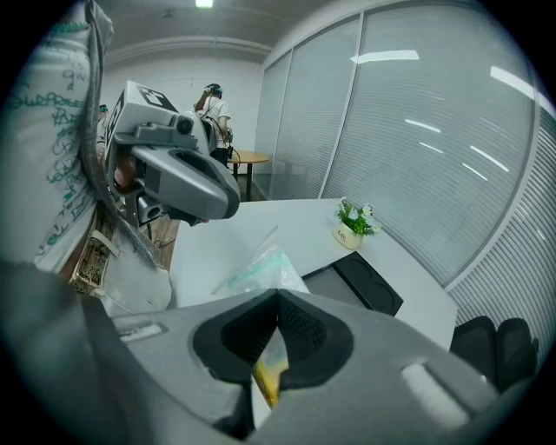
Operator: Tell me if the surface at (345, 164) is nearer to the camera than 500 millimetres. (yes/no)
Robot: no
Operator: Can you tell how far the surface at (250, 124) is from the camera?
Robot: About 2299 millimetres.
Operator: Need to know the nearer one: the surface at (393, 282) or the surface at (384, 213).
Robot: The surface at (393, 282) is closer to the camera.
